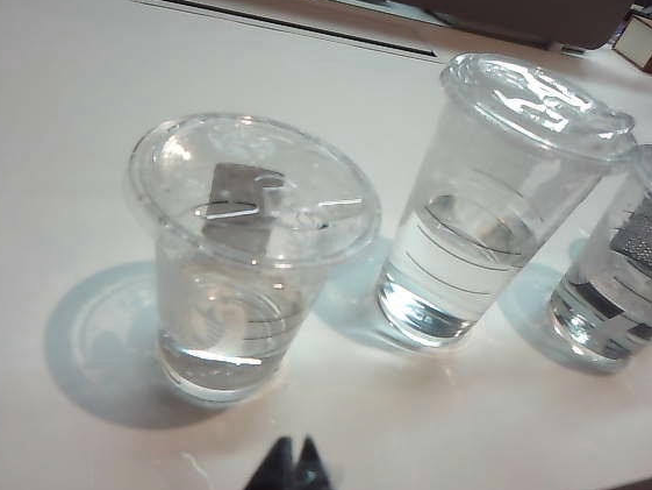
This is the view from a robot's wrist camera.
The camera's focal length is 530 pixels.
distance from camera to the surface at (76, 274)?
28 cm
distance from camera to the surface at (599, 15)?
90 cm
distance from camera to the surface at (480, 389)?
30 cm
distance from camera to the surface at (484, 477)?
26 cm
